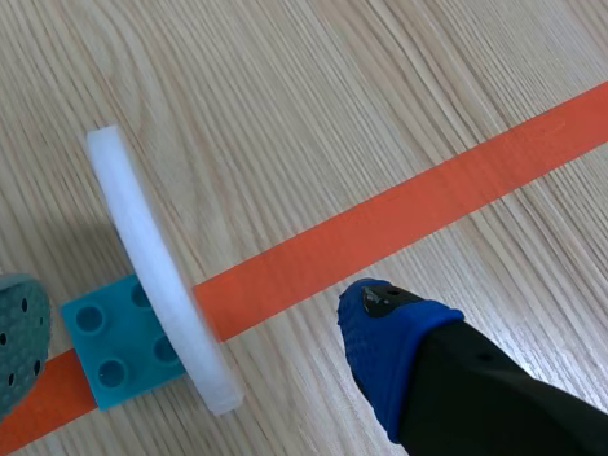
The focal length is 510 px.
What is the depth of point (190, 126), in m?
0.178
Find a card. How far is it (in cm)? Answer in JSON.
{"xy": [159, 275], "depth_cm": 7.9}
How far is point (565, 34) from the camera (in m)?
0.192
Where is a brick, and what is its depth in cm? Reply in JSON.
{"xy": [119, 350], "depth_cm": 14.0}
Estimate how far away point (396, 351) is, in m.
0.102
